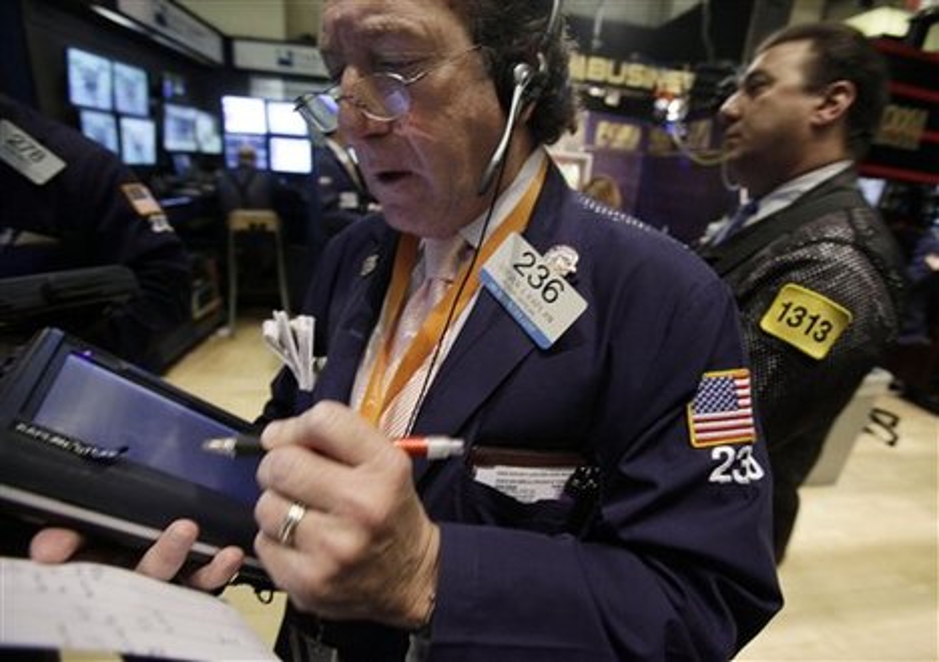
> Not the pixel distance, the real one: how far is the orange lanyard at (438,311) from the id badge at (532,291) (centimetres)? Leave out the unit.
9.1
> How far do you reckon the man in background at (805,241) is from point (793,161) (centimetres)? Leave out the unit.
23.3
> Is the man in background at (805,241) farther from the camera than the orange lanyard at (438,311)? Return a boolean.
true
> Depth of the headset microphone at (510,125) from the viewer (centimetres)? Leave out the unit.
55.6
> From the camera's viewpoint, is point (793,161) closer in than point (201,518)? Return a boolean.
false
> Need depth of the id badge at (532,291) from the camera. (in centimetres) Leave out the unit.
56.8
